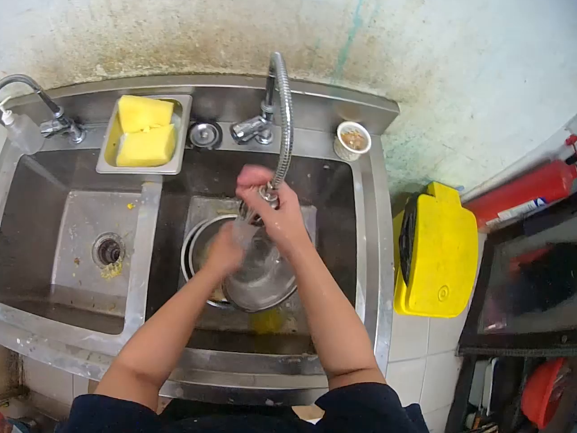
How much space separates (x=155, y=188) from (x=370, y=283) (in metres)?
0.467

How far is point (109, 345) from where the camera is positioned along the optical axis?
40.1 cm

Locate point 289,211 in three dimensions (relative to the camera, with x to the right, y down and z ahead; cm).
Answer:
(0.2, -0.7, 37.9)

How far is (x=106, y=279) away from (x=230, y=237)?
1.684 feet

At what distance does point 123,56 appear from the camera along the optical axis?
386mm

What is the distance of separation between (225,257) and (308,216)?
458mm

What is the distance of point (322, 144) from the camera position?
0.626 m

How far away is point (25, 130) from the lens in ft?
1.336

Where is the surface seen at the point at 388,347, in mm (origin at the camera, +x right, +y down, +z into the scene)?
(215, 253, 490)

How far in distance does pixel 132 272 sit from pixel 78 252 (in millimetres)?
426

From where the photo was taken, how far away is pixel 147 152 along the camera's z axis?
44.2cm

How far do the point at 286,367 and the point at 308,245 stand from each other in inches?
10.31

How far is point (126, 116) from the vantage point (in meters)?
0.464

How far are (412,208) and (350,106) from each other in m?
0.458

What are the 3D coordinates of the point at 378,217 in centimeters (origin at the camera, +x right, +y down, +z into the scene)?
(19.0, 0.2, 55.9)

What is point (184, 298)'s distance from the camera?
37.4cm

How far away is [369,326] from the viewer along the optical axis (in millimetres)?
508

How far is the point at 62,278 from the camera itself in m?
0.638
